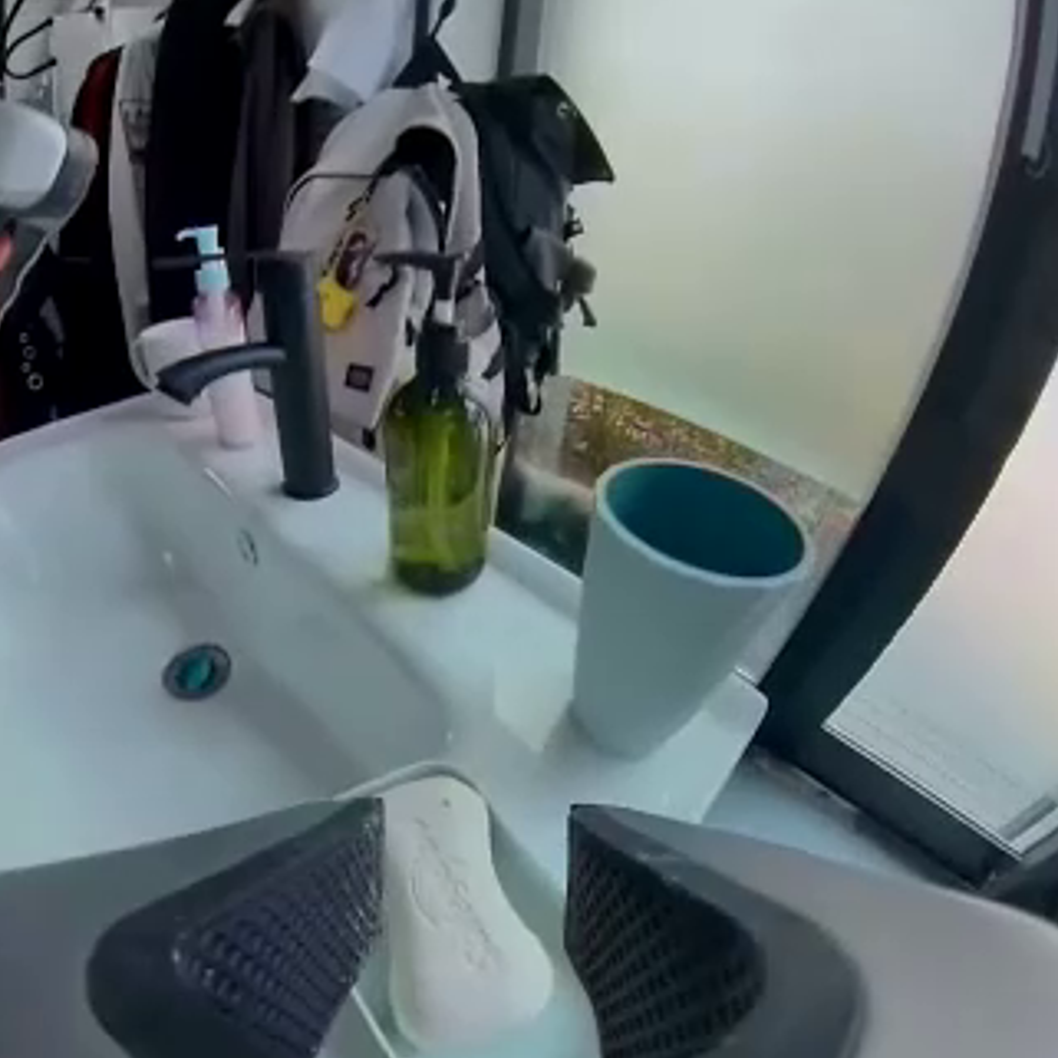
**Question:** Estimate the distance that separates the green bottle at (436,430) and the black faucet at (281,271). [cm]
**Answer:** 16.1 cm

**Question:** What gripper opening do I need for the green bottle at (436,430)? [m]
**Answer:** 0.058 m

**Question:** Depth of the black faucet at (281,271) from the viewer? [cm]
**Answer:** 27.5 cm

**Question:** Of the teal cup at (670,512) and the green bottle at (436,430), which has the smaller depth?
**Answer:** the teal cup

